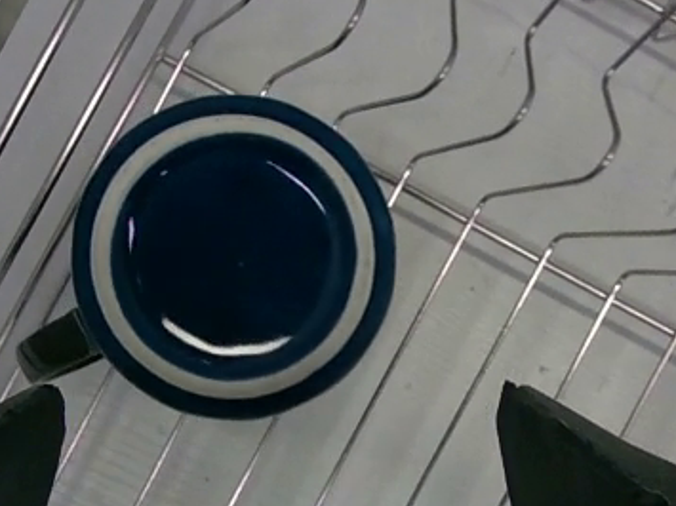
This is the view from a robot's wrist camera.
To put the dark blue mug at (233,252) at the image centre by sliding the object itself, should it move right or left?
right
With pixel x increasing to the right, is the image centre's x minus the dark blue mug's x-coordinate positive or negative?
positive
